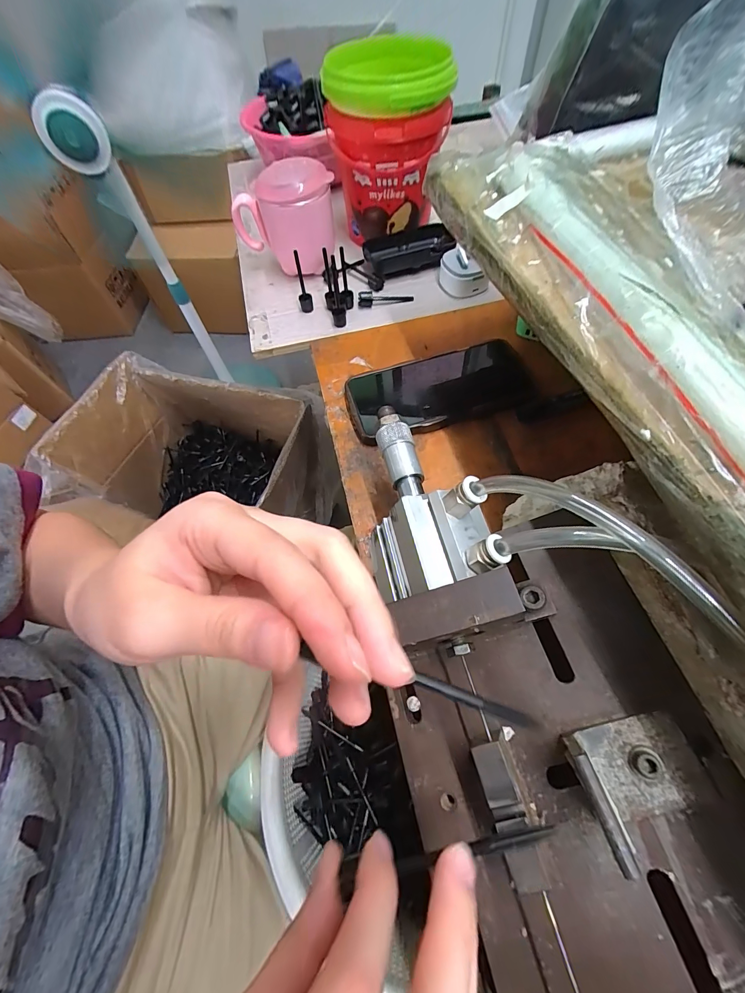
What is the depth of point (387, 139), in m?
0.35
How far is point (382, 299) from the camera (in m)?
0.41
